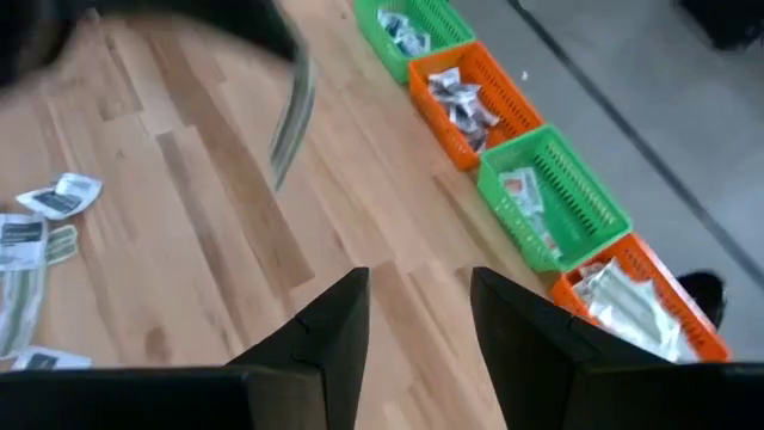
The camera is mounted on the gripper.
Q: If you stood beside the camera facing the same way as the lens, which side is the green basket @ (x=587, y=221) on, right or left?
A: right
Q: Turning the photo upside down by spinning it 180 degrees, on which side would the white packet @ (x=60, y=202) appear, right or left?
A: right
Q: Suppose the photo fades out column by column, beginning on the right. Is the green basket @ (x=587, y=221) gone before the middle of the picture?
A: yes
